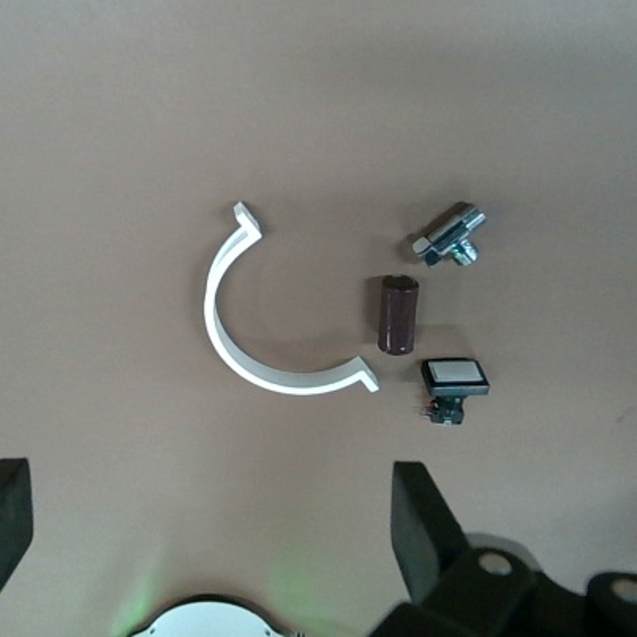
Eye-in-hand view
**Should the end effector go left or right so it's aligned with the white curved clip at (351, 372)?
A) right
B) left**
A

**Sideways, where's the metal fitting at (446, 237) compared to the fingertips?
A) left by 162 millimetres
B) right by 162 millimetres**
B

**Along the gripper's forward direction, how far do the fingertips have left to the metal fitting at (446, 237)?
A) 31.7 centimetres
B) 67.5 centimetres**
A

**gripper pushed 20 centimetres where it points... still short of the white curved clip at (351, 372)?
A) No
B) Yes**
B

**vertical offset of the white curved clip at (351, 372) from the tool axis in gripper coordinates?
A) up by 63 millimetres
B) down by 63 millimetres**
B

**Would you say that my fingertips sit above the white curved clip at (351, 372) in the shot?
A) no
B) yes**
A

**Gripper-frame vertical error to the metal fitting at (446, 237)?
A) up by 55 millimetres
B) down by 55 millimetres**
A

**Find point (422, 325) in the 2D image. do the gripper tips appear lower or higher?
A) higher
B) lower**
B

